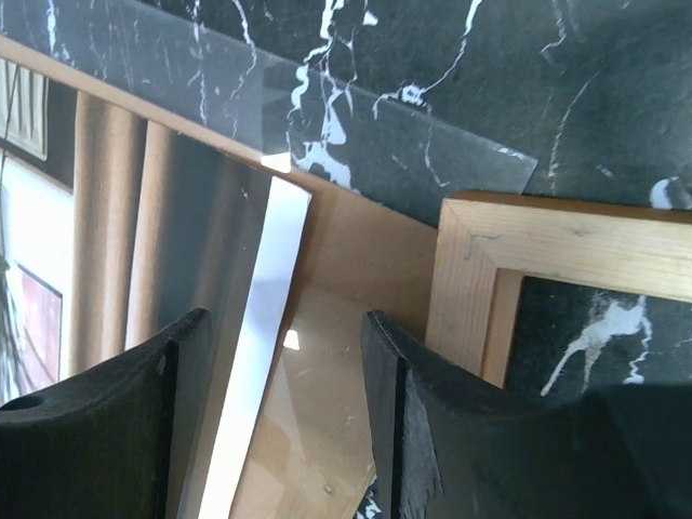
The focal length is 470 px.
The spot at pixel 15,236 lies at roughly 10 inches from the camera.
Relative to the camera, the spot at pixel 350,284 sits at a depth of 6 inches.
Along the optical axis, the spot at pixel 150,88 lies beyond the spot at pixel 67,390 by 4 inches.
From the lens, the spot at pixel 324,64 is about 6 inches away.
